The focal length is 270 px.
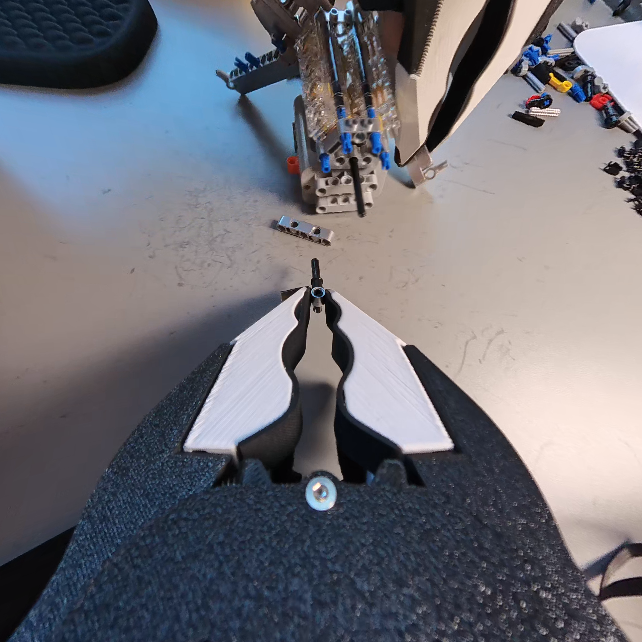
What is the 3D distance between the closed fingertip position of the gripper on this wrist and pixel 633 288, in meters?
0.204

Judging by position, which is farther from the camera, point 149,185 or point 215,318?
point 149,185

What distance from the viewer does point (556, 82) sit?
0.750ft

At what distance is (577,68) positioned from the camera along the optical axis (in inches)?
9.10

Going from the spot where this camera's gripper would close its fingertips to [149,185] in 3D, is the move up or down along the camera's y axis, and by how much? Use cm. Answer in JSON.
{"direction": "up", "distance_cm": 8.6}

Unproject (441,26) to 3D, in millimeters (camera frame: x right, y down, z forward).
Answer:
(50, -123, 112)

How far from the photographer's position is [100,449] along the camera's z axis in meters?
0.145

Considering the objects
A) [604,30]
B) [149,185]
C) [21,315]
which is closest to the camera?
[21,315]

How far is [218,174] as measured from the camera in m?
0.203

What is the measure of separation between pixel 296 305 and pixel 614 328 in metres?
0.199

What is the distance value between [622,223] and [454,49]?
0.574ft

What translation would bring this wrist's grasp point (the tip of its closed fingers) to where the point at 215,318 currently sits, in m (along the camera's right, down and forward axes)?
(-0.066, 0.013, 0.016)

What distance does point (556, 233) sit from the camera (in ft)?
0.616

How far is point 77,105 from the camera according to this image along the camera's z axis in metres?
0.224

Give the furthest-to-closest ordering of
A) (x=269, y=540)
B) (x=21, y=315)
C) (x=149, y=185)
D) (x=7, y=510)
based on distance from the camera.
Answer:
(x=149, y=185), (x=21, y=315), (x=7, y=510), (x=269, y=540)

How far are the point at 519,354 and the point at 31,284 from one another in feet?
1.018

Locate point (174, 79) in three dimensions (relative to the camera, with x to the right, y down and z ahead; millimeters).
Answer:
(-127, -210, 234)

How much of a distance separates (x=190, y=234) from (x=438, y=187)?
183 mm

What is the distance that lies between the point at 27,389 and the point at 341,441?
190mm

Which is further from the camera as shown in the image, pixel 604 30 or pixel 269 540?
pixel 604 30

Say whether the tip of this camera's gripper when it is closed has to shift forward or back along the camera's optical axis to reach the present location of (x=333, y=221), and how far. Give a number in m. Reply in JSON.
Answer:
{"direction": "forward", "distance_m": 0.038}

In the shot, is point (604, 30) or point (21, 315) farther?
point (604, 30)

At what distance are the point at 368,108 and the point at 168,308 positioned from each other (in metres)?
0.161

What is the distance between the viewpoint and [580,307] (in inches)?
6.73

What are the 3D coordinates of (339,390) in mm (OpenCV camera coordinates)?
(5, 20, 79)

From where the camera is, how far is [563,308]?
0.561ft

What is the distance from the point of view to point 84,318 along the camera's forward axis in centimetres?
16.8
